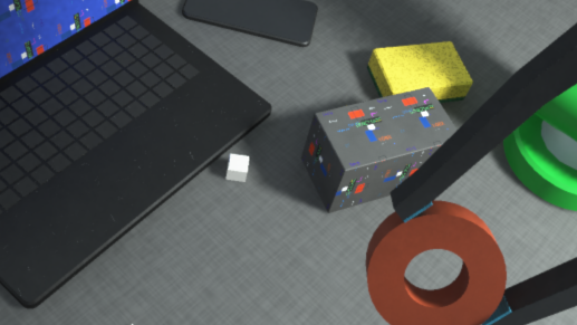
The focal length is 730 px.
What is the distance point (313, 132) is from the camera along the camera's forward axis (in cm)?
70.4

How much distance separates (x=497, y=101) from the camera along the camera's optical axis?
346mm

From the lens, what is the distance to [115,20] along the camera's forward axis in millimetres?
803

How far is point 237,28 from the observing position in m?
0.834

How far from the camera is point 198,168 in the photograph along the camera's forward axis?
2.331ft

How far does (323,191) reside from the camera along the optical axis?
0.716 m

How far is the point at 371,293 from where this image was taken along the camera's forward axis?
370 mm

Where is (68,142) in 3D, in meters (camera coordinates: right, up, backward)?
(-0.210, 0.019, -0.702)

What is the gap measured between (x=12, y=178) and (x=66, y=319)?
14.4cm

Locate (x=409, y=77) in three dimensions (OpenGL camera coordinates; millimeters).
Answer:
(132, 93, -797)

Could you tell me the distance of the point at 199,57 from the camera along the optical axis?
0.792m
